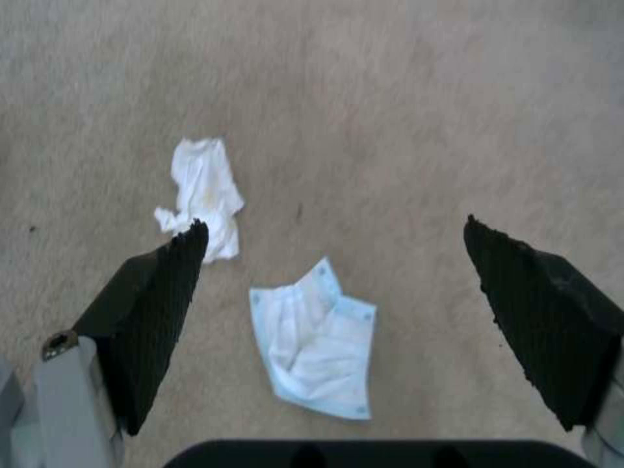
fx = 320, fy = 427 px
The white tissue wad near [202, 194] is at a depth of 34.3 cm.
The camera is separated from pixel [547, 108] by 42.2 cm.
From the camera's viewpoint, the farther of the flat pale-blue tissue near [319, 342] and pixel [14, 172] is pixel [14, 172].
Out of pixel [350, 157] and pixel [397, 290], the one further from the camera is pixel [350, 157].
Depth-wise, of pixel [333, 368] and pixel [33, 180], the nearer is pixel [333, 368].
